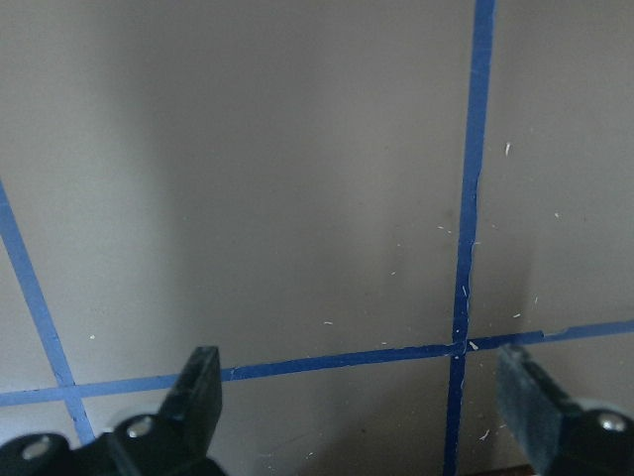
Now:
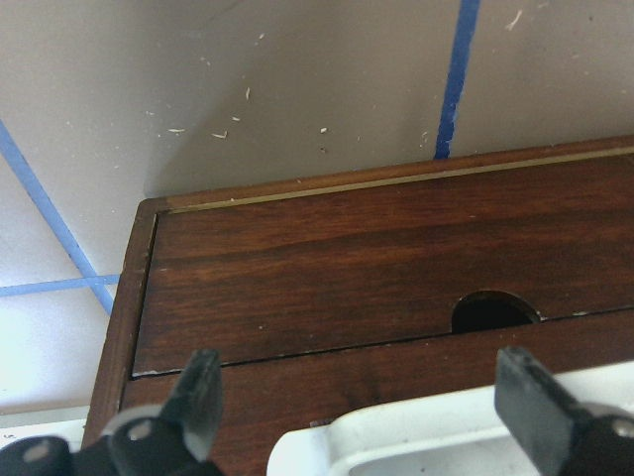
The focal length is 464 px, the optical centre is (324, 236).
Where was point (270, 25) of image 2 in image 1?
[318, 447]
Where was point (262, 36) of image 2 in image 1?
[312, 452]
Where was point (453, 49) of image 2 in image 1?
[445, 451]
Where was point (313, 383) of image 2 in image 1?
out of view
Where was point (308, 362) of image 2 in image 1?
out of view
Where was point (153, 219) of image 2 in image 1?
out of view
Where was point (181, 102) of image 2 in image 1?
out of view
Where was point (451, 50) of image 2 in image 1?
[443, 451]
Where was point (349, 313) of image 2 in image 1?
out of view
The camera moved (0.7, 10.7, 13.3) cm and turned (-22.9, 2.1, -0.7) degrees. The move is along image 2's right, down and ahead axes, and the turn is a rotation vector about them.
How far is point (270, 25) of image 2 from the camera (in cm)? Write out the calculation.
In image 1: (318, 447)
Lens distortion: small
Corrected for the turn = (318, 447) rotated by (22.9, -2.1, 0.7) degrees = (301, 249)
Shift in y = 249 - 25 = 224 px
Pixels from centre = 249 - 236 = 13 px
Depth = (focal length * move down - pixels from centre * move ahead) / shift = (464 * 10.7 - 13 * 13.3) / 224 = (4964.8 - 172.9) / 224 = 4791.9 / 224 = 21.4 cm
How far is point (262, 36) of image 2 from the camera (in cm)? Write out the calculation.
In image 1: (312, 452)
Lens distortion: small
Corrected for the turn = (312, 452) rotated by (22.9, -2.1, 0.7) degrees = (295, 253)
Shift in y = 253 - 36 = 217 px
Pixels from centre = 253 - 236 = 17 px
Depth = (focal length * move down - pixels from centre * move ahead) / shift = (464 * 10.7 - 17 * 13.3) / 217 = (4964.8 - 226.1) / 217 = 4738.7 / 217 = 21.8 cm
